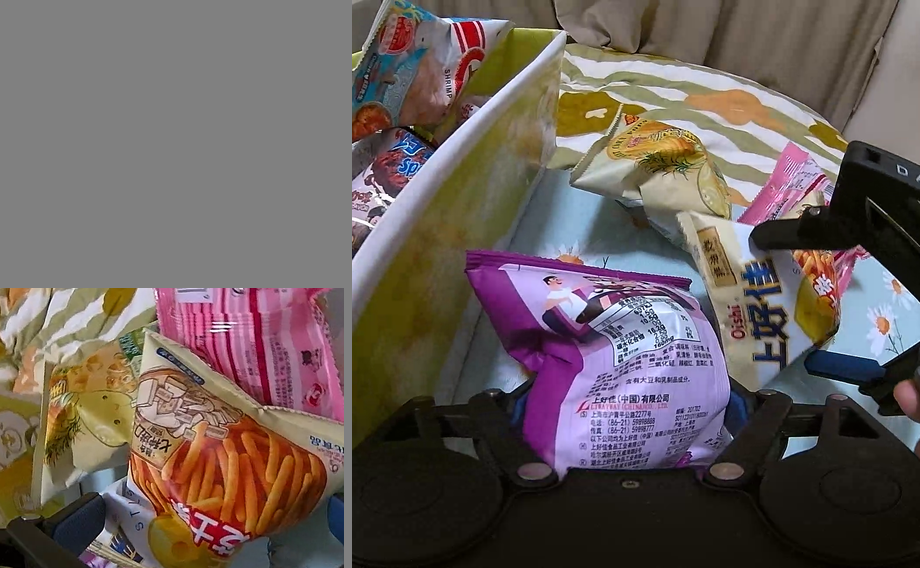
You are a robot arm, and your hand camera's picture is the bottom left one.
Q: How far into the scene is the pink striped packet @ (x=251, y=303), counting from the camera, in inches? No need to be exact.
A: The depth is 5 inches.
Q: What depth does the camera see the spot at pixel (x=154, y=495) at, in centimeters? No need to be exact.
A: I'd say 12 centimeters.
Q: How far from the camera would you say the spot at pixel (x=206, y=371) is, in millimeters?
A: The camera is 127 millimeters from the spot at pixel (x=206, y=371).
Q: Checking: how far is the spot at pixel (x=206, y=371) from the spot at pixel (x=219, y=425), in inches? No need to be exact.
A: They're about 1 inch apart.
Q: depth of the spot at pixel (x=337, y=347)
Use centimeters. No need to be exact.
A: Maybe 16 centimeters.
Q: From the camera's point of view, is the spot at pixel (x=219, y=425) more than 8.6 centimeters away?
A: Yes
